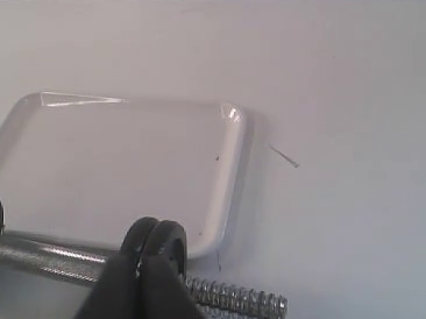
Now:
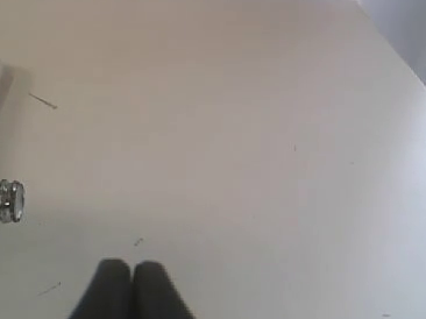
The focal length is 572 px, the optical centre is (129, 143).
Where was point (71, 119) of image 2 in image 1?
[314, 183]
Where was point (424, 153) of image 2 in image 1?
out of view
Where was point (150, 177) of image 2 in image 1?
[396, 266]
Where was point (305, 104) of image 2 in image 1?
out of view
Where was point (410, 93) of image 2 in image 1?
out of view
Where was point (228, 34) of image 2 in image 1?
out of view
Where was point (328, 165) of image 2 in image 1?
out of view
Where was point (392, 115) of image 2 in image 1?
out of view
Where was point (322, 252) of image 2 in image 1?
out of view
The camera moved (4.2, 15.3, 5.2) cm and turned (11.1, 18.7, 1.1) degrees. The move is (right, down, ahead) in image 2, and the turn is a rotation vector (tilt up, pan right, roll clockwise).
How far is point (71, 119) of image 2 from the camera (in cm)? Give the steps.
In image 1: (314, 183)
Lens distortion: small
With the camera's turn undone = (314, 183) rotated by (-11.1, -18.7, -1.1) degrees = (125, 292)
Shift in y = 292 − 119 = 173 px
Pixels from centre = 292 − 143 = 149 px
Depth = (focal length × move down − pixels from centre × move ahead) ÷ shift = (572 × 15.3 − 149 × 5.2) ÷ 173 = (8751.6 − 774.8) ÷ 173 = 7976.8 ÷ 173 = 46.1 cm
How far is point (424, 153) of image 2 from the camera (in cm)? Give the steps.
In image 1: out of view, so can't triangulate
Depth ≈ 42.8 cm
